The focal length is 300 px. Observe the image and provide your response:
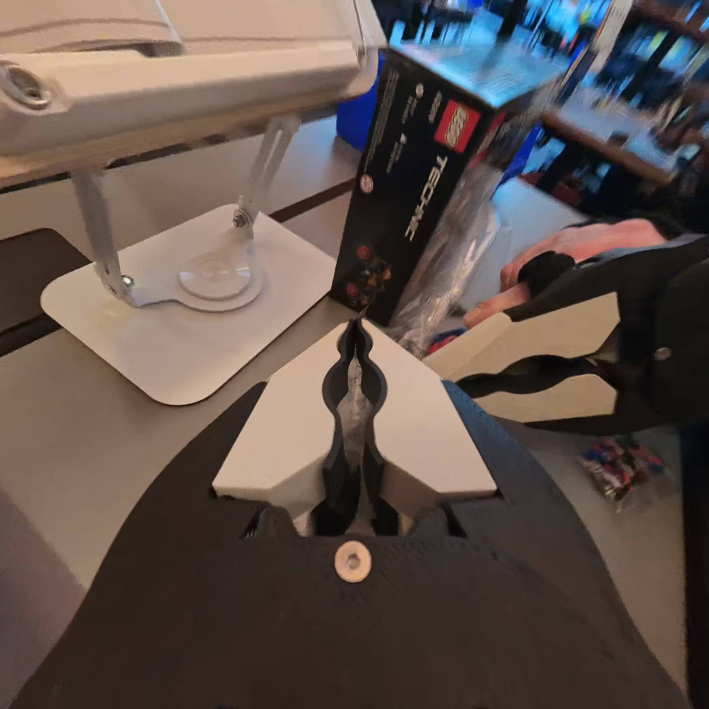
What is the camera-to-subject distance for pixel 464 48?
8.48 inches

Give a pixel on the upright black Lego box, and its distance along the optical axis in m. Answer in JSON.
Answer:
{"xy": [415, 183], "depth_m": 0.200}

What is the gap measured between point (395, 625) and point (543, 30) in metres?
6.289

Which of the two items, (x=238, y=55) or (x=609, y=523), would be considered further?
(x=609, y=523)

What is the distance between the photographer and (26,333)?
0.227 metres

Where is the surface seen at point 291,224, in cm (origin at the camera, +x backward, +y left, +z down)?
(-36.7, 7.7, -16.0)

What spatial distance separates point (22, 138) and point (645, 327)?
0.783 ft

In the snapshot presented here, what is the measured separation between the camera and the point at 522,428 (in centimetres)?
28.0

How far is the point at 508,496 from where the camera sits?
0.063 meters

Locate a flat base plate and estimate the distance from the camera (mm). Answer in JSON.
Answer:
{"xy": [172, 337], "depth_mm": 245}

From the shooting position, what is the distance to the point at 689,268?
114 millimetres

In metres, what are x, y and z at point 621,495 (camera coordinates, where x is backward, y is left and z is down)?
(-0.260, -0.233, 0.123)

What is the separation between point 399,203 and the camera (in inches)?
8.43

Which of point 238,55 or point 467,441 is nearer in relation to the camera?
point 467,441

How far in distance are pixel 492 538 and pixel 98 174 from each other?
0.667ft

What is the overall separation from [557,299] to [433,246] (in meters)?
0.140

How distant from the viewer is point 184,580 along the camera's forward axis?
0.047 meters

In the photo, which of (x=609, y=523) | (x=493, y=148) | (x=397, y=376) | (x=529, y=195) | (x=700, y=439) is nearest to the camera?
(x=397, y=376)

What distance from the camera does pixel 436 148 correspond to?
0.181m
